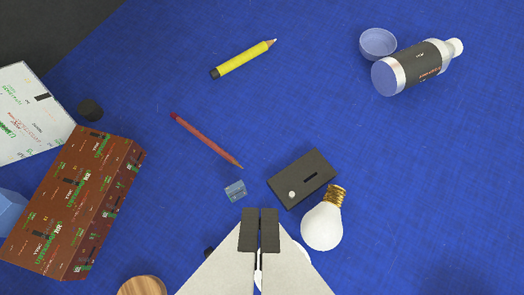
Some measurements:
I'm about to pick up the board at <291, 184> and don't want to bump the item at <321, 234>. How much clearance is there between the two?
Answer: 0.8 centimeters
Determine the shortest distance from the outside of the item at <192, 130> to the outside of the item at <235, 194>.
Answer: 2.9 centimeters
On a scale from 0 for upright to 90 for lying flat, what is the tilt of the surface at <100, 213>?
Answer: 1 degree
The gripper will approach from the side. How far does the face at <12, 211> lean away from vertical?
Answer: 0 degrees
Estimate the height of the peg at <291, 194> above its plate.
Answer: 0.9 centimeters
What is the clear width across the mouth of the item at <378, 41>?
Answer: 5.7 centimeters
